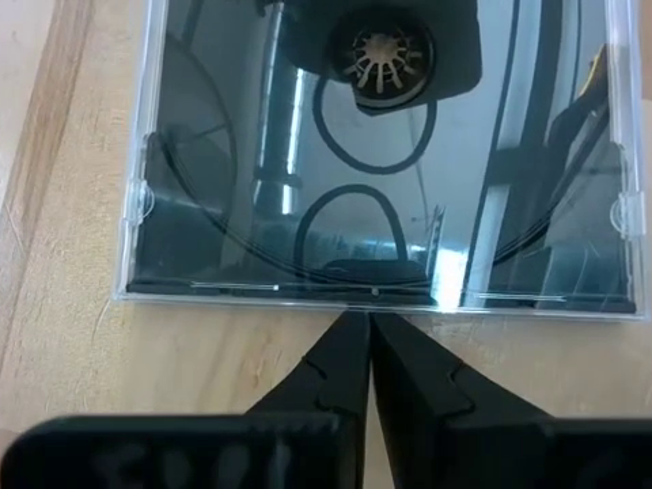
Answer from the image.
depth to the spot at pixel (59, 266):
0.14 metres
depth to the spot at pixel (451, 395):
0.06 metres
depth to the spot at pixel (641, 285):
0.12 metres
depth to the spot at pixel (265, 114):
0.12 metres
depth to the spot at pixel (395, 131):
0.12 metres
depth to the spot at pixel (522, 79):
0.12 metres
